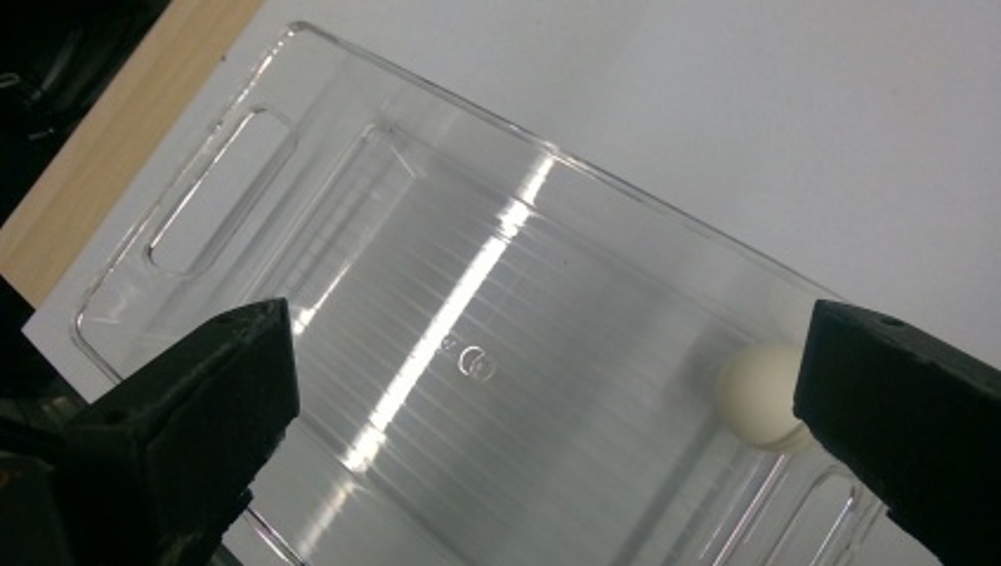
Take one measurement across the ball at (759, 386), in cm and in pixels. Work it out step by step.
Physical size ≈ 3.5 cm
Opposite edges: (756, 347), (765, 446)
Size in pixels = √((765 − 756)² + (446 − 347)²) = 99 px
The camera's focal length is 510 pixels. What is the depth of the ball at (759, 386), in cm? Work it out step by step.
Depth = focal length × physical size ÷ size in pixels = 510 × 3.5 ÷ 99 = 18.0 cm
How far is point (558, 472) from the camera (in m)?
0.227
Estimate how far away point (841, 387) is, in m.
0.081
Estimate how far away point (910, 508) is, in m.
0.070
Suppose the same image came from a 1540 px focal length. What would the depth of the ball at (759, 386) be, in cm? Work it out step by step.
Depth = focal length × physical size ÷ size in pixels = 1540 × 3.5 ÷ 99 = 54.4 cm
